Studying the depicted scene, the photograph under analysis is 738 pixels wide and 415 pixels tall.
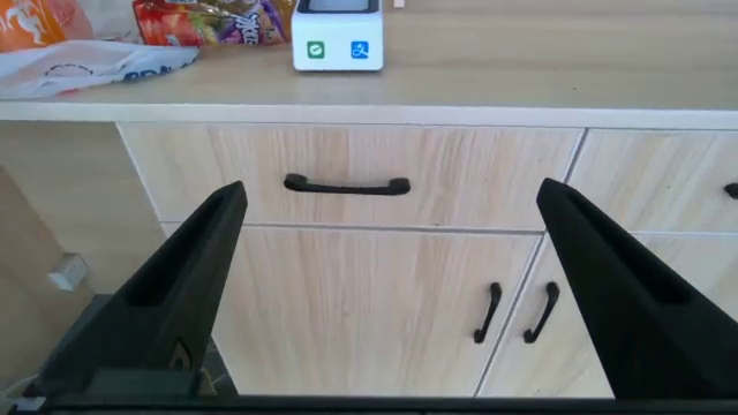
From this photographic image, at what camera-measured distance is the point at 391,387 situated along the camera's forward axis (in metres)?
0.750

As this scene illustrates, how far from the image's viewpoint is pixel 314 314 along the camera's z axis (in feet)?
1.903

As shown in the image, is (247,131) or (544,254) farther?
(544,254)

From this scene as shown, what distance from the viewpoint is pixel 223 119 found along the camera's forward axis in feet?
1.205

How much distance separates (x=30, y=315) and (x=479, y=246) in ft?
4.703

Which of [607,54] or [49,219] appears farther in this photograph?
[49,219]

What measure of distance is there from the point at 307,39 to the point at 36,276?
133.1 centimetres

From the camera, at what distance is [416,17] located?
603mm

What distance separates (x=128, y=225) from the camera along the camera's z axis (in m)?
1.123

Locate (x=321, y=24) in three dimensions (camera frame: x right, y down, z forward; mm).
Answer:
(-47, -188, 388)

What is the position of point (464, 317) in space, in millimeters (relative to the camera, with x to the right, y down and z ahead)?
(151, 172, 590)

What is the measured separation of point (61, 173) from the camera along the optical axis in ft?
3.266

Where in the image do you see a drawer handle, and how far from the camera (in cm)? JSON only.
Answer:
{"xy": [346, 187], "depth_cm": 41.9}

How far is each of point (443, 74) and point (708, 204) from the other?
0.350 m

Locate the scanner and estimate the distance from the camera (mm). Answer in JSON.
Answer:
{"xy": [337, 35], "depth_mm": 394}

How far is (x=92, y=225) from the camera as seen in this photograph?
1128mm

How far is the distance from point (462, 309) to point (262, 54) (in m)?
0.458

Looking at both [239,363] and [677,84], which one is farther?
[239,363]

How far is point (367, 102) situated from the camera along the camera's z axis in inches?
14.76
